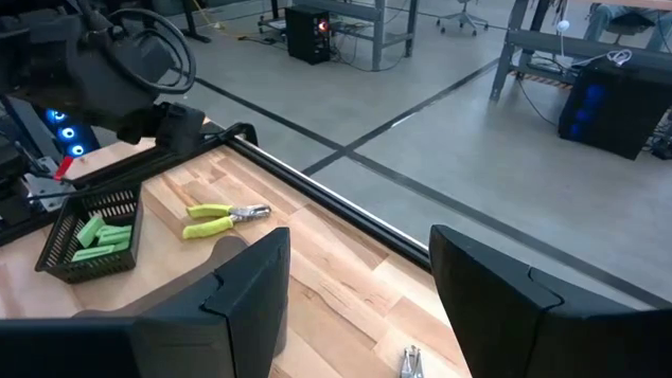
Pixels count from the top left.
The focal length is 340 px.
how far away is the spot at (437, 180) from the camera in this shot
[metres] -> 1.99
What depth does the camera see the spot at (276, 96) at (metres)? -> 2.89
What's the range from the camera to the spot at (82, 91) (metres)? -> 0.26
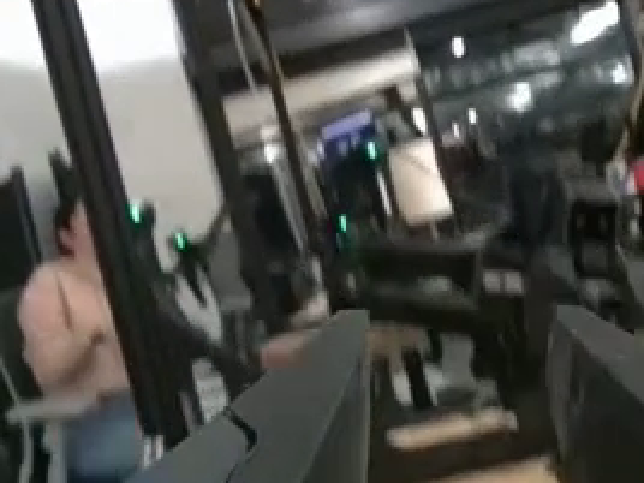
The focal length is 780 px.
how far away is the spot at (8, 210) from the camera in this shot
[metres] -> 3.72
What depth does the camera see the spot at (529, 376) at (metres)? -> 0.75
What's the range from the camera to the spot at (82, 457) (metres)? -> 2.28
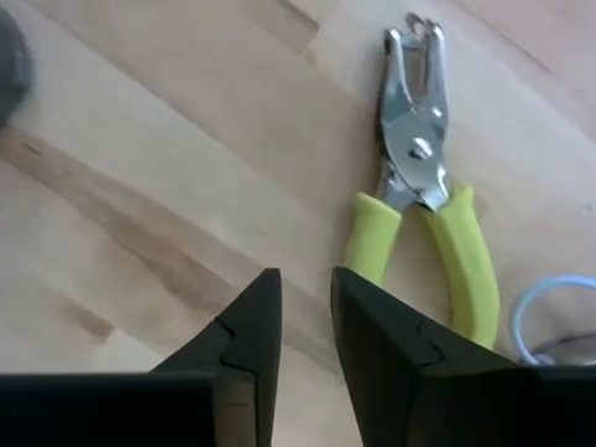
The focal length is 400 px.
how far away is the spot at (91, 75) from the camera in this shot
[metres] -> 0.14
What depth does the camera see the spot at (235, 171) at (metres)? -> 0.15
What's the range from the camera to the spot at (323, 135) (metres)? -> 0.15
